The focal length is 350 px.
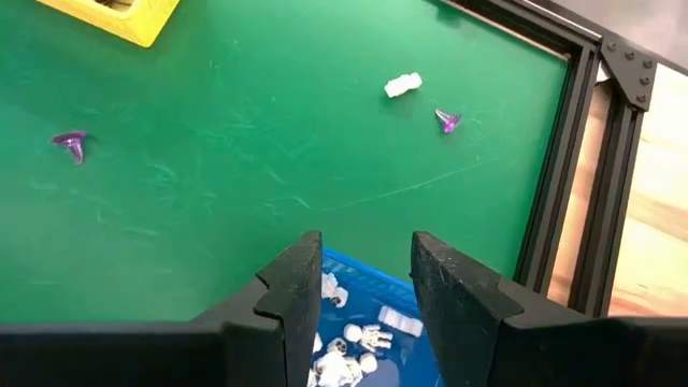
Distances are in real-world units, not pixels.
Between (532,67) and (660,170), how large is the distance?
15.6 centimetres

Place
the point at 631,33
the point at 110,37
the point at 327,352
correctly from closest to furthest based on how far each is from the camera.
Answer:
the point at 327,352 → the point at 110,37 → the point at 631,33

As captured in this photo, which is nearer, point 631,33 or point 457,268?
point 457,268

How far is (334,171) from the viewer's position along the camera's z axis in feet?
0.944

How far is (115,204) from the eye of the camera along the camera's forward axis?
0.257m

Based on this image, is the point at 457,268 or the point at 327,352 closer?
the point at 457,268

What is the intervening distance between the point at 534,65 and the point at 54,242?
43.2 cm

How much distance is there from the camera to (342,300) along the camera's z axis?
0.253 meters

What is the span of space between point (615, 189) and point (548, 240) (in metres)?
0.082

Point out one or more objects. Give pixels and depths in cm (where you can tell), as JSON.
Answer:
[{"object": "blue basket", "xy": [355, 282]}, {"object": "black frame rail", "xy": [569, 184], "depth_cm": 29.7}]

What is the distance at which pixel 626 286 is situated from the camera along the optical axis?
29.8 centimetres

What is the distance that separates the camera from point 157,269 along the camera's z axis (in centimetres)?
25.1

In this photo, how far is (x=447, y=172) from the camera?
30.2 cm

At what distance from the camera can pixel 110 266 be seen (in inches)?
9.72

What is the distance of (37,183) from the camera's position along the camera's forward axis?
9.92 inches

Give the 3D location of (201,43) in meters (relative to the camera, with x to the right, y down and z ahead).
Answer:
(-0.120, -0.125, 0.295)

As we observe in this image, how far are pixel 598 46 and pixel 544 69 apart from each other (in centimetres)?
5.2

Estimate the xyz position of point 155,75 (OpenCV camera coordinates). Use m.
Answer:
(-0.153, -0.094, 0.283)
